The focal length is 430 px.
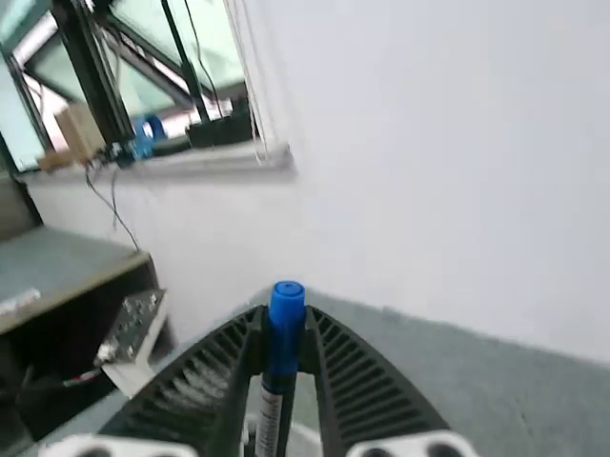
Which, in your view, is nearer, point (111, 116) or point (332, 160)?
point (332, 160)

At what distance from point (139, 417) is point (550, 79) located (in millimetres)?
457

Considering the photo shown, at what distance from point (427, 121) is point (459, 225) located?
0.136 metres

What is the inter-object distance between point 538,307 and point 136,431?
1.730ft

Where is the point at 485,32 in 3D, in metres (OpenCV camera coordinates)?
(0.177, -0.201, 0.441)

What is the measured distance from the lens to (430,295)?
62.5 cm

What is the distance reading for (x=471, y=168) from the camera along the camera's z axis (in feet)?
1.662

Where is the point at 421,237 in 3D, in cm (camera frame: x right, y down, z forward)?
(15.2, 1.2, 59.8)

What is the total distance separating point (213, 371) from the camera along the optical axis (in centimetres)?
9.7

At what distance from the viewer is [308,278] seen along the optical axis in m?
0.846

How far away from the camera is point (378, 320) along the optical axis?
680 mm

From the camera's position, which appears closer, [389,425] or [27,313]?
[389,425]

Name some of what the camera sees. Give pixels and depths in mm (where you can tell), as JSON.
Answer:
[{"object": "window", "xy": [144, 57]}, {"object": "blue-capped marker pen", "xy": [277, 362], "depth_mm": 127}]

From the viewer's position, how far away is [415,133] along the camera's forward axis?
1.793ft

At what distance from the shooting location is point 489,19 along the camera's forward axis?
1.422 ft

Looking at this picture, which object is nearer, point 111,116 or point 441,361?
point 441,361

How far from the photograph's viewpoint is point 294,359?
127 millimetres

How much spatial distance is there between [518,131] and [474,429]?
12.64 inches
